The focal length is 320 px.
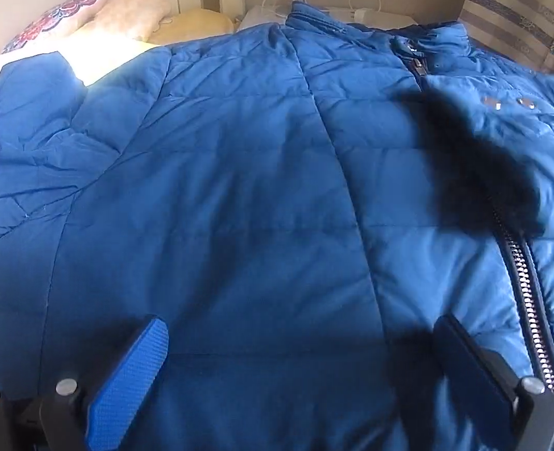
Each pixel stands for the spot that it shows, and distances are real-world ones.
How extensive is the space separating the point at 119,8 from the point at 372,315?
93.3 centimetres

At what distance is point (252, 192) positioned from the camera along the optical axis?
0.467 feet

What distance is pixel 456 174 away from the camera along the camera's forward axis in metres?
0.145

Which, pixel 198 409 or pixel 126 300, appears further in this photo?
pixel 126 300

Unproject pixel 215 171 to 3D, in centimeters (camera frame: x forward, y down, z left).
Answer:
(15.1, -2.6, 3.0)

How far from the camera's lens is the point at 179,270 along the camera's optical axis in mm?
118

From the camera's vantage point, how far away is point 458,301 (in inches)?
4.14

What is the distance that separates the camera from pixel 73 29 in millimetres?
561

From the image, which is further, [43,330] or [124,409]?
[43,330]

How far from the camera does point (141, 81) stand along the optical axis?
20.3 cm

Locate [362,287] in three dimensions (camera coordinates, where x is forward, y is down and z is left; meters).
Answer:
(0.112, 0.023, -0.031)

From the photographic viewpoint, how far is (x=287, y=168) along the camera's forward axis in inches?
5.92

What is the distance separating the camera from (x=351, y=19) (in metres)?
0.698

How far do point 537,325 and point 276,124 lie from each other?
0.536 ft

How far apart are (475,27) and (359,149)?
71.5 centimetres

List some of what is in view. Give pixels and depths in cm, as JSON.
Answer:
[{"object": "big blue quilted jacket", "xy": [250, 200], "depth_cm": 13.9}, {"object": "zipper", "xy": [529, 304], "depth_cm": 10.1}]

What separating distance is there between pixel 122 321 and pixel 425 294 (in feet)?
0.371
